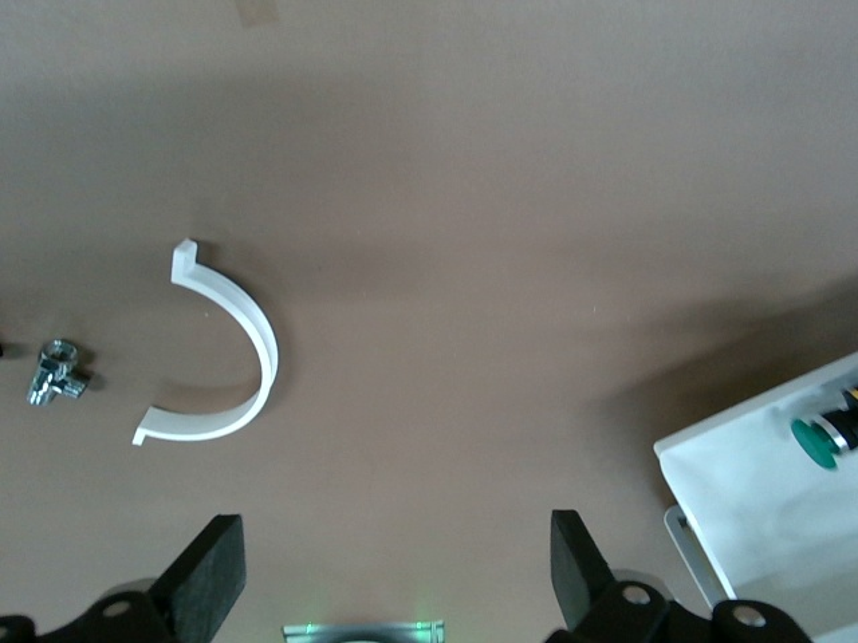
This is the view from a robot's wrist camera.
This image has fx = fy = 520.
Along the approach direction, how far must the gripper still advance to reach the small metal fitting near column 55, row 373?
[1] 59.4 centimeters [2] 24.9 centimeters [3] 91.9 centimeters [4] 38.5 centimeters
2
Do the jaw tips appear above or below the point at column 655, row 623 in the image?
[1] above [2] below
1
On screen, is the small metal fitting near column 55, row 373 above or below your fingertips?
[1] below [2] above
2
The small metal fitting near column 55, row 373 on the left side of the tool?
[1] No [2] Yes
2
